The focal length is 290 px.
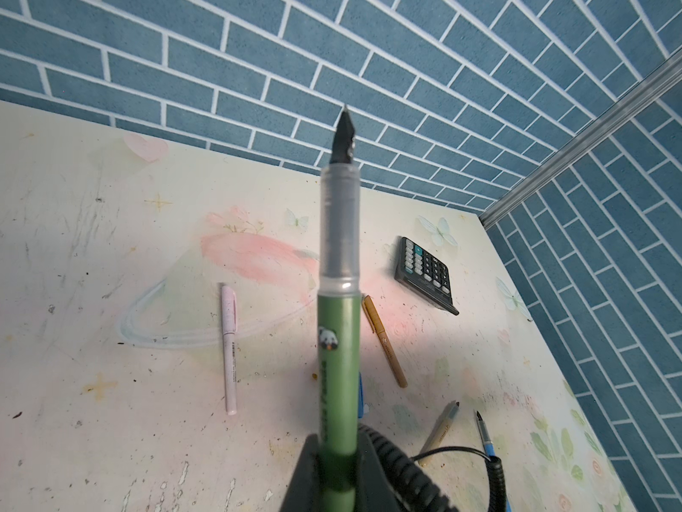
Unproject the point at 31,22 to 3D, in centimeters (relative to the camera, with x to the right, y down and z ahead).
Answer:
(-32.3, -22.7, 31.3)

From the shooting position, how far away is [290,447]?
11.67 inches

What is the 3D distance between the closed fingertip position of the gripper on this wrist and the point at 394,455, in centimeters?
4.1

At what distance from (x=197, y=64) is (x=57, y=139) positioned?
0.622 ft

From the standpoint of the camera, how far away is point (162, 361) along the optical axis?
283 mm

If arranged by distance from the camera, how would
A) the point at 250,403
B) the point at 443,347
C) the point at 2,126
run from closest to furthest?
1. the point at 250,403
2. the point at 2,126
3. the point at 443,347

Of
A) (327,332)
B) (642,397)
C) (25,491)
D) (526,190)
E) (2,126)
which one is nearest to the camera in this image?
(327,332)

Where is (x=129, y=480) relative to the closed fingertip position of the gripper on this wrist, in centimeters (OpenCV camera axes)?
(-17.7, 11.9, 13.6)

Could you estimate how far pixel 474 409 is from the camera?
1.487 ft

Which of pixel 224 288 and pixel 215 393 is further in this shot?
pixel 224 288

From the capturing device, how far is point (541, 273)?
2.469 feet

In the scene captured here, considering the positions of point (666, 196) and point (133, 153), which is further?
point (666, 196)

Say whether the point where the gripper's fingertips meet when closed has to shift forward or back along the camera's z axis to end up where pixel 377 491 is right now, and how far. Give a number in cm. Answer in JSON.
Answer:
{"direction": "back", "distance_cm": 2.5}

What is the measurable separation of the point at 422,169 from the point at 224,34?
0.432 meters

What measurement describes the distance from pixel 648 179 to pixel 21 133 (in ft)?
3.379

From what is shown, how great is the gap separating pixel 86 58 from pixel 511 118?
0.682m

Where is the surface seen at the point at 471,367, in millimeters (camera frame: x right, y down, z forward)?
(231, 187, 500)

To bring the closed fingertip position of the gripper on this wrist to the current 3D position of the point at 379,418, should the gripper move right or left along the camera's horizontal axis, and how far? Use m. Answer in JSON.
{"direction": "right", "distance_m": 0.053}

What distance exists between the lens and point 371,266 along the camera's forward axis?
50.7 cm

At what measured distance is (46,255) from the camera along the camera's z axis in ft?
0.936

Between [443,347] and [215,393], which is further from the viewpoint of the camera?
[443,347]

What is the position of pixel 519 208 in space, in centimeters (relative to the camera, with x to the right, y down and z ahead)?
(49.0, -11.8, 81.2)

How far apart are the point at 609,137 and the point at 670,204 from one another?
17.9 cm

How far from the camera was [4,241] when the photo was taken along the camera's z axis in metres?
0.275

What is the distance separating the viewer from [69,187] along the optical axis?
33.2cm

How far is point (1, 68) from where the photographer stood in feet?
1.093

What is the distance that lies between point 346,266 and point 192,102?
45.0 centimetres
